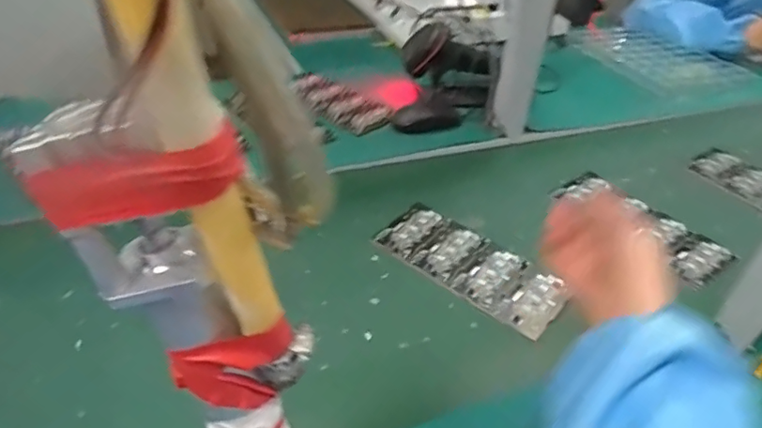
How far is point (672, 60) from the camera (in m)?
1.131
